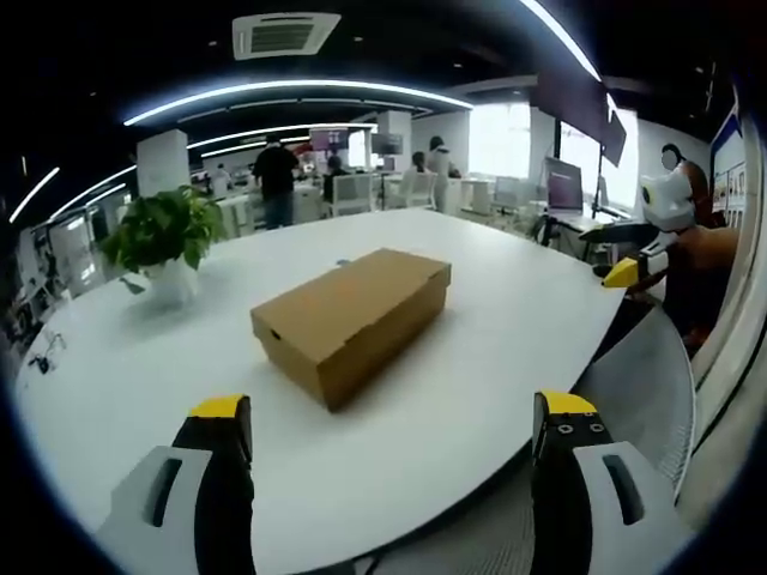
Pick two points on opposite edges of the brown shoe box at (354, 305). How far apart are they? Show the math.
True size ≈ 16.7 cm
Edges: (325, 275), (398, 352)
Size in pixels = √((398 − 325)² + (352 − 275)²) = 106 px
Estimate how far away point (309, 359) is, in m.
0.24
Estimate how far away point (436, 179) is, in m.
3.44
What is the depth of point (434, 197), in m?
3.55
